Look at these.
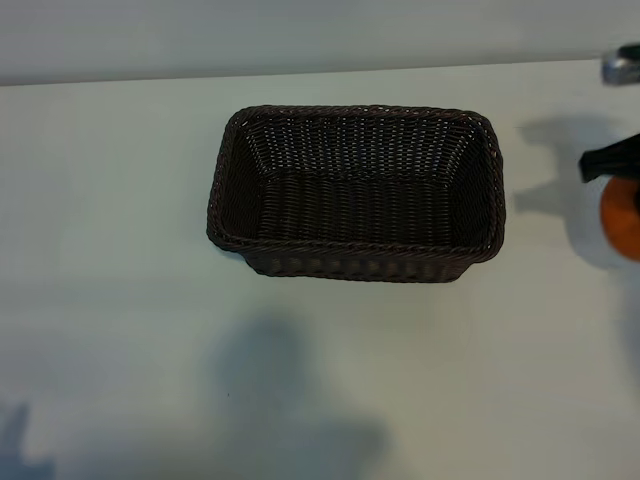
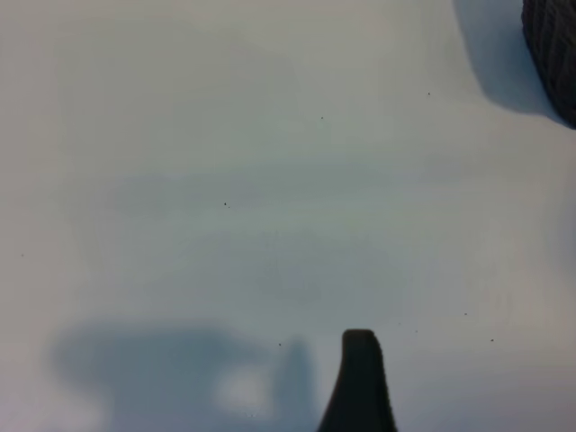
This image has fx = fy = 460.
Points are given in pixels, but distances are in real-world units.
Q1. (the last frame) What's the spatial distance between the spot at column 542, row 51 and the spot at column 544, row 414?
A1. 0.241 m.

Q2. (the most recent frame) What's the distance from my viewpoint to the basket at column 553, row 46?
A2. 0.318 m.

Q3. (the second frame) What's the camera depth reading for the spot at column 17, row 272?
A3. 0.291 m.

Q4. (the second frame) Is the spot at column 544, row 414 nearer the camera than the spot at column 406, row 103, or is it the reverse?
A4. The spot at column 544, row 414.

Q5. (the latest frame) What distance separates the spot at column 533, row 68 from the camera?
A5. 0.364 m.

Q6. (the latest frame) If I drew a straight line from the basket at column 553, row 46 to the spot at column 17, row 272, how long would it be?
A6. 0.379 m.

